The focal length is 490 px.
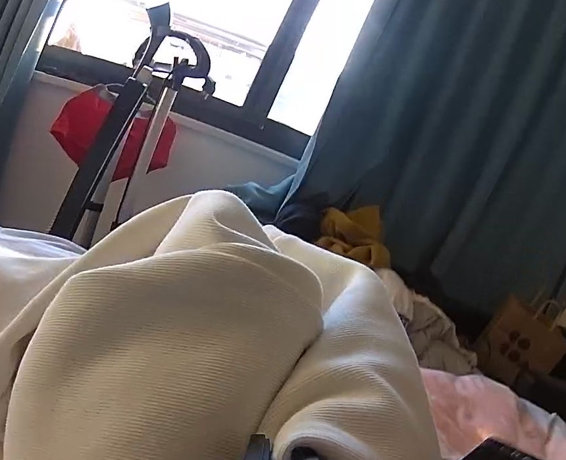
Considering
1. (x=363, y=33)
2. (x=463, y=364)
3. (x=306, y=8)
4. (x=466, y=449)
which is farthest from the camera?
(x=306, y=8)

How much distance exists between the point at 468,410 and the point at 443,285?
1.305 m

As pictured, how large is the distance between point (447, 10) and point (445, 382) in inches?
57.19

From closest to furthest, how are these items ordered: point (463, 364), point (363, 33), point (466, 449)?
point (466, 449)
point (463, 364)
point (363, 33)

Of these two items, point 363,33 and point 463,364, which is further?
point 363,33

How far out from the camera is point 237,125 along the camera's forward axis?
1745 mm

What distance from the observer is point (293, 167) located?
172.7cm

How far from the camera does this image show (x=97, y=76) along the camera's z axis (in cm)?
154.0

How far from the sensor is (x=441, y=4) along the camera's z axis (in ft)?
5.210

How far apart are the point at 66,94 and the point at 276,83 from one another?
744 millimetres

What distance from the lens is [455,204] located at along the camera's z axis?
1.812 metres

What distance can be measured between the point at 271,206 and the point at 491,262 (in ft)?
3.265

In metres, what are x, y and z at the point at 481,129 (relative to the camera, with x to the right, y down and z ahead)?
(0.745, -0.408, 1.765)

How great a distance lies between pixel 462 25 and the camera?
1.649 meters

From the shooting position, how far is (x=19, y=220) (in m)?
1.560

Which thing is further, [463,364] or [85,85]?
[85,85]

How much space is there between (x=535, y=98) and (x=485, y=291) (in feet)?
2.720

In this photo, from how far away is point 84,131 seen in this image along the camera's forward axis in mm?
1317

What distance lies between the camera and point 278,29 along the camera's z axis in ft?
5.775

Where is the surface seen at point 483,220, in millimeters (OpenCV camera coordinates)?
(784, -60, 1846)

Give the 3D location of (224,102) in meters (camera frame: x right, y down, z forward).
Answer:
(-0.205, -0.461, 1.734)

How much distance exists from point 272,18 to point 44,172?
989 millimetres

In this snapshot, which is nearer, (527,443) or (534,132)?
(527,443)
